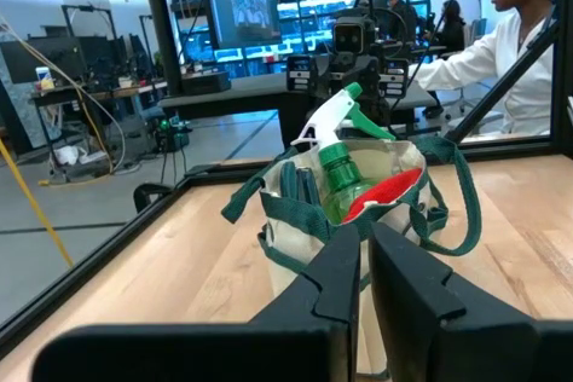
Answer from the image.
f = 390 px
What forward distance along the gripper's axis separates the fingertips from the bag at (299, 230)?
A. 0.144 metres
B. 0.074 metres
A.
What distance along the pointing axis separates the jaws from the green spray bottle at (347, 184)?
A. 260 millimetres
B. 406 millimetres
A.
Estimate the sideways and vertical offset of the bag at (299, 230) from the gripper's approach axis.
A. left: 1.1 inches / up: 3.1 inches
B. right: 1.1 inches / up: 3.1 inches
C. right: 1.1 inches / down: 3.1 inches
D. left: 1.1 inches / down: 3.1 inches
D.
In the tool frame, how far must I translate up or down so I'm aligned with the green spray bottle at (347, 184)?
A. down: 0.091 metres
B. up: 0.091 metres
A.
